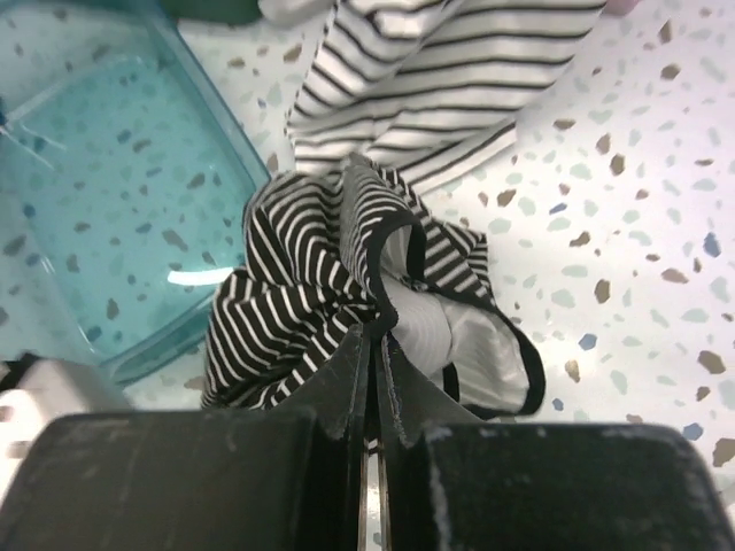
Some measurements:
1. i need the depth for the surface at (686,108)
413 millimetres
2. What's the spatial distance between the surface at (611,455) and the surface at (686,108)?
497 millimetres
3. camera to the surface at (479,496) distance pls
30 millimetres
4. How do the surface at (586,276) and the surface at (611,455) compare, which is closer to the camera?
the surface at (611,455)
